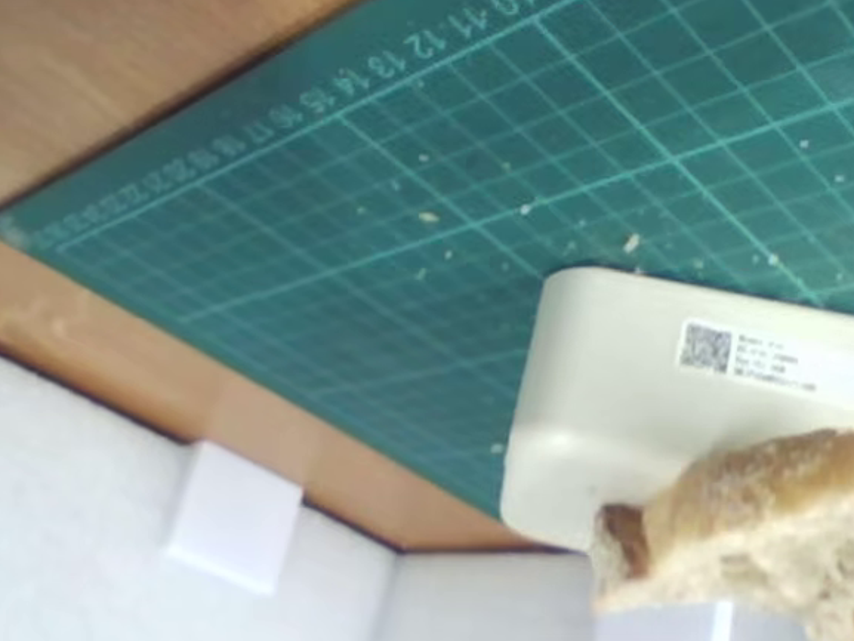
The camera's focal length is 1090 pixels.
The QR code, when compared with the white block seen at (236,508) in the photo, sits on the right.
The bread seen at (801,527) reaches the QR code seen at (703,342) after moving, by the camera's directions, 11 mm left, 50 mm up and 52 mm forward.
With the bread as reference, camera depth of the white block seen at (236,508): farther.
Considering only the image's vertical axis, the way the white block seen at (236,508) lies from the QR code is down.
